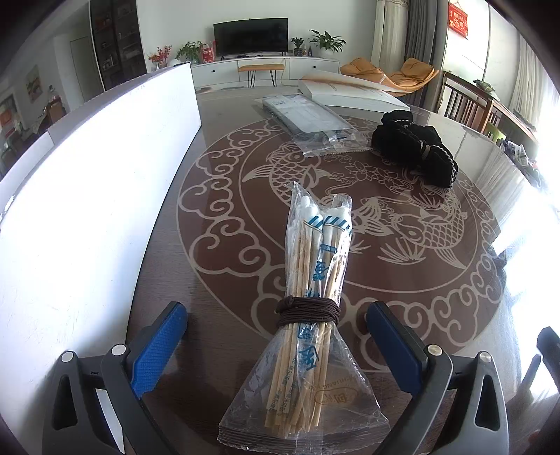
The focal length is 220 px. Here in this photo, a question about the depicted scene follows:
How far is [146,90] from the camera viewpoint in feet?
0.396

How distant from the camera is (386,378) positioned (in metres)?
0.086

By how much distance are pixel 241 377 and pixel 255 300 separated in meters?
0.043

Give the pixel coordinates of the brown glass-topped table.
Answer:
(217, 245)

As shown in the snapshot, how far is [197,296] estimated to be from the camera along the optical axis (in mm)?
117

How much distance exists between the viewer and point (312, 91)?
0.295 metres

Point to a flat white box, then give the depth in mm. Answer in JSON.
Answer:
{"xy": [350, 91], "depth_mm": 306}

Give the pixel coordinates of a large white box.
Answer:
(81, 210)

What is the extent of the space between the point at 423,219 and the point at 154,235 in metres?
0.216

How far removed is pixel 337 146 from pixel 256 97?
0.227 m

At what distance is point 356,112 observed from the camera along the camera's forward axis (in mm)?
290

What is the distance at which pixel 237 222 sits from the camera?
0.490 feet

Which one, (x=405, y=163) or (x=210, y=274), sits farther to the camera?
(x=405, y=163)

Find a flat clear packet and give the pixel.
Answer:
(312,123)

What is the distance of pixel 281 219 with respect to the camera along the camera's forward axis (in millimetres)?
150

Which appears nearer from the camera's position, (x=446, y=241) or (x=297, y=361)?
(x=297, y=361)

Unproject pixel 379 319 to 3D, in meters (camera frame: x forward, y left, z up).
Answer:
(0.090, -0.050, -0.037)

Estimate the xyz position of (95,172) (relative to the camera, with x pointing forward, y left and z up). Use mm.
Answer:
(80, 95, 37)

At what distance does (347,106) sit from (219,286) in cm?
35.2

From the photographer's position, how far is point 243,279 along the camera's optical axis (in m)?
0.124

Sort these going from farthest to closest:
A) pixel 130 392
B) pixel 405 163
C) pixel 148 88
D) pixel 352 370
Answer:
pixel 405 163 → pixel 148 88 → pixel 352 370 → pixel 130 392
